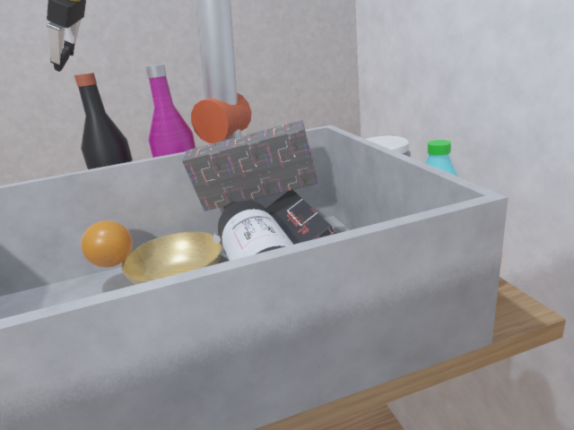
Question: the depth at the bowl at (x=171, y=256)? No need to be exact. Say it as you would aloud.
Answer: Twenty-seven inches

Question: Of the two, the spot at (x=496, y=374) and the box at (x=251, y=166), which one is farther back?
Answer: The spot at (x=496, y=374)

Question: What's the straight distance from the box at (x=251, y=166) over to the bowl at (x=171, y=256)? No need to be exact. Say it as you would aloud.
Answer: Eight inches

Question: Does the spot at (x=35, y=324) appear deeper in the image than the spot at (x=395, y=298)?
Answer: No

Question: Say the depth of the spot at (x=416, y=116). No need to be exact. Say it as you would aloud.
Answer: Thirty-six inches

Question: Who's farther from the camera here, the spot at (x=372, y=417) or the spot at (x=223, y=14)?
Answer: The spot at (x=372, y=417)

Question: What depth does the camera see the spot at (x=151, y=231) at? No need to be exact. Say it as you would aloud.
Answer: Twenty-seven inches

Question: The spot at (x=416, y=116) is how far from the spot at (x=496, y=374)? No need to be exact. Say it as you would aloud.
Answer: Twenty-two inches

